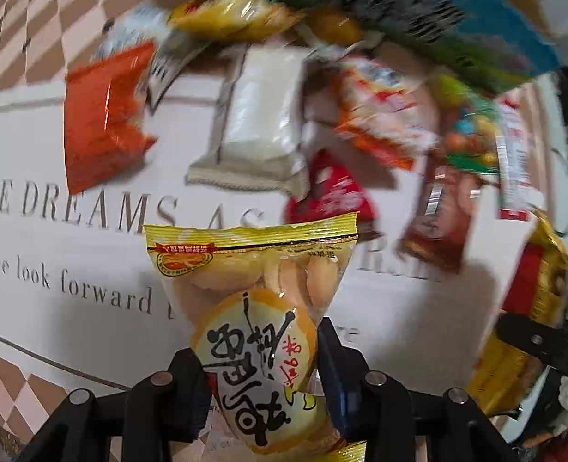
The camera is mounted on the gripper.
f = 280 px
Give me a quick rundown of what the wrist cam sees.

A table covered with a pale cloth printed with dark lettering and a brown and cream checked border. Small shiny packets in orange, silver, red, brown and other colours are scattered towards the top, with part of a blue box at the top edge. A larger yellow and clear packet of nuts or similar sits at the front by the dark gripper fingers.

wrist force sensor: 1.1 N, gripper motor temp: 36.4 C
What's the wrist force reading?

The wrist force sensor reads 1.1 N.

Compared with the white pack at [259, 121], is the surface at [420, 422] farther from the camera?

Nope.

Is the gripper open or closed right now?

Open, at least partly

